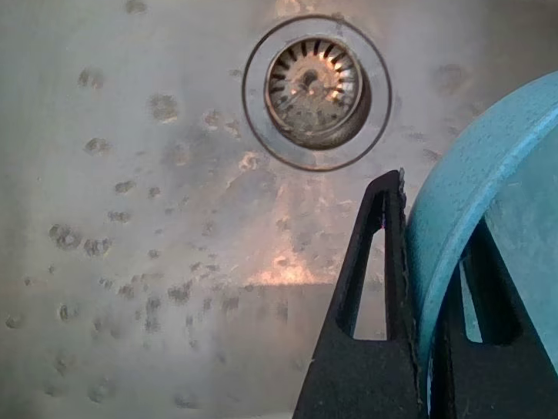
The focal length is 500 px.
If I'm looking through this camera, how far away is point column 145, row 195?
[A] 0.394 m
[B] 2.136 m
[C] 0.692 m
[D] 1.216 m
[A] 0.394 m
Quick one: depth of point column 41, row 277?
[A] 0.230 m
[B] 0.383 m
[B] 0.383 m
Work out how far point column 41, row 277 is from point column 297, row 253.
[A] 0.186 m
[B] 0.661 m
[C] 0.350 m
[A] 0.186 m
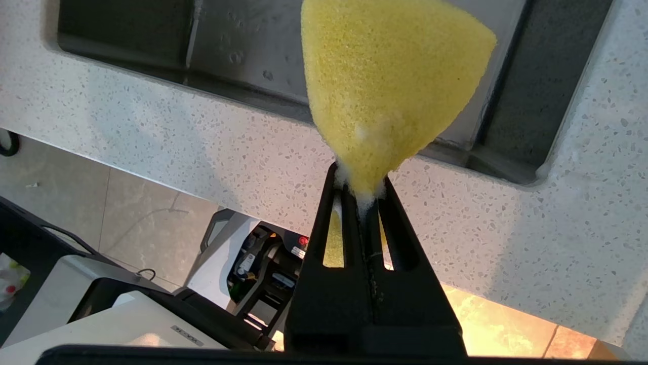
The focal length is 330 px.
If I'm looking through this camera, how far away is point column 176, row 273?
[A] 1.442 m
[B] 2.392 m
[A] 1.442 m
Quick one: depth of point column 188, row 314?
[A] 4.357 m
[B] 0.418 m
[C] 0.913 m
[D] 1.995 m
[B] 0.418 m
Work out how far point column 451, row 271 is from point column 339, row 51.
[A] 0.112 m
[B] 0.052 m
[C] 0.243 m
[C] 0.243 m
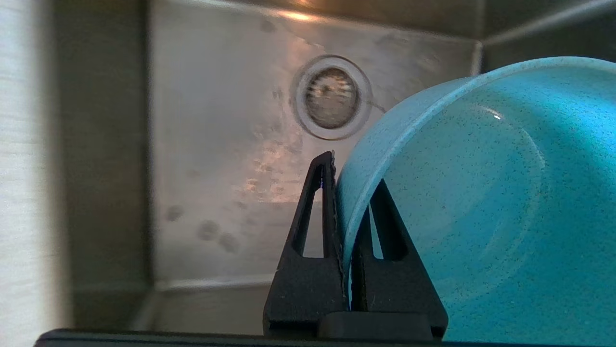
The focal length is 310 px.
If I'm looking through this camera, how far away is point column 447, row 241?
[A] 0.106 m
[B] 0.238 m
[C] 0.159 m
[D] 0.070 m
[C] 0.159 m
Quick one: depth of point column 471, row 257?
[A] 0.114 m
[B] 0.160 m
[B] 0.160 m
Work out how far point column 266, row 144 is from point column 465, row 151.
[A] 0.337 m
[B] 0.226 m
[A] 0.337 m
